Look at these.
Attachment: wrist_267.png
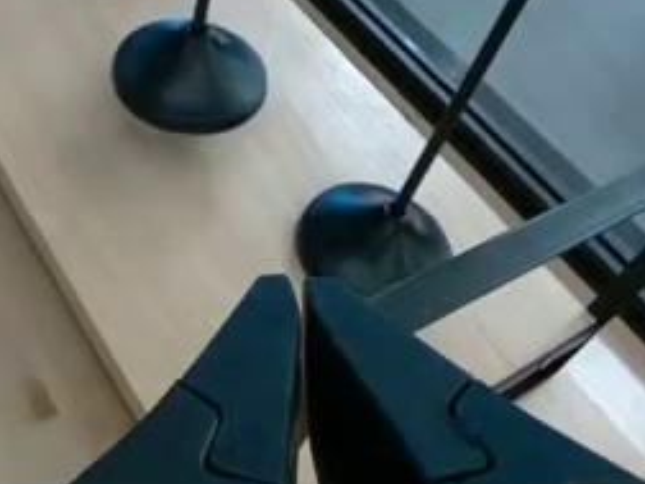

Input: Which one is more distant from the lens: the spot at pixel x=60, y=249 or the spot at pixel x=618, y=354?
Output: the spot at pixel x=618, y=354
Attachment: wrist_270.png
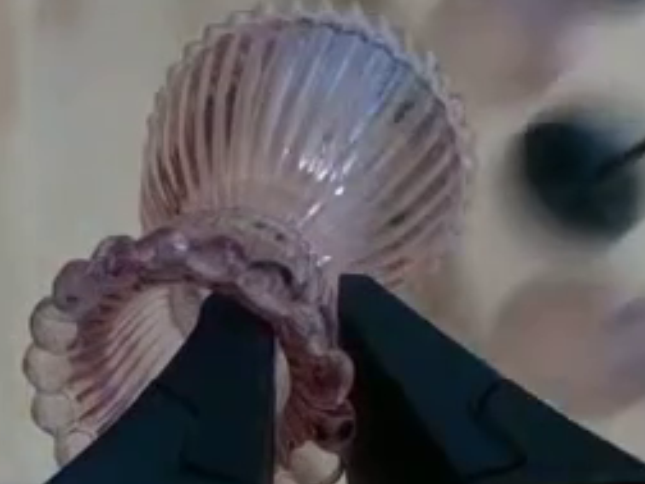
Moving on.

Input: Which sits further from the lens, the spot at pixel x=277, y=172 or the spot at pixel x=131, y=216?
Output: the spot at pixel x=131, y=216
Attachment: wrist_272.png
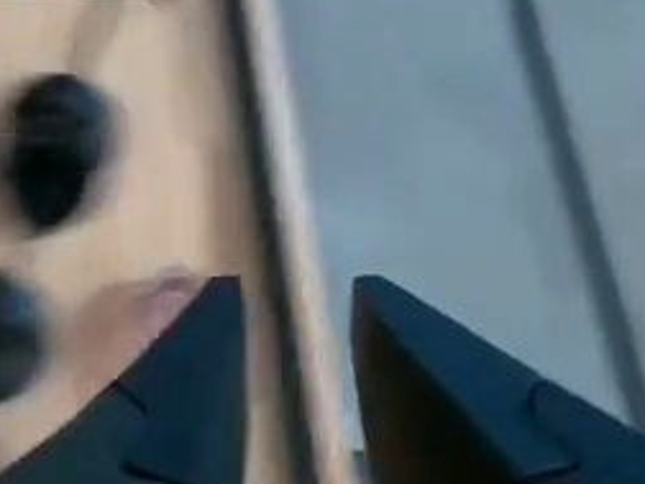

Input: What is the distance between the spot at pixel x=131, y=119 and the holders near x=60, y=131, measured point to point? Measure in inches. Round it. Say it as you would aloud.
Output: two inches
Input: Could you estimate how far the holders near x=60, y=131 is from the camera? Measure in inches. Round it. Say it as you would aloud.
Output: seventeen inches
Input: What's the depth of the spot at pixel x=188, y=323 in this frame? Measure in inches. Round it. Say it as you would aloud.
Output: four inches
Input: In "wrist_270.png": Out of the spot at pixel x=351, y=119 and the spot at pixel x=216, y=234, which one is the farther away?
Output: the spot at pixel x=351, y=119
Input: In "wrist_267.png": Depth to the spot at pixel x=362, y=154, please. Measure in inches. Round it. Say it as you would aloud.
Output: sixteen inches
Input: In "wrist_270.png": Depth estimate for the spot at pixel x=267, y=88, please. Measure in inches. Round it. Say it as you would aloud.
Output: five inches
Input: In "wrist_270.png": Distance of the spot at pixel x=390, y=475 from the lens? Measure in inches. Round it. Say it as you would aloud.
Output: three inches
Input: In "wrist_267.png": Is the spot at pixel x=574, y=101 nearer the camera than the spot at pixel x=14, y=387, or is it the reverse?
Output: the spot at pixel x=14, y=387
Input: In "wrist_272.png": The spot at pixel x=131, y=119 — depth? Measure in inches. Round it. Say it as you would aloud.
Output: nineteen inches
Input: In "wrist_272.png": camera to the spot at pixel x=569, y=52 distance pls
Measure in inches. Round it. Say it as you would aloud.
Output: seventy-nine inches
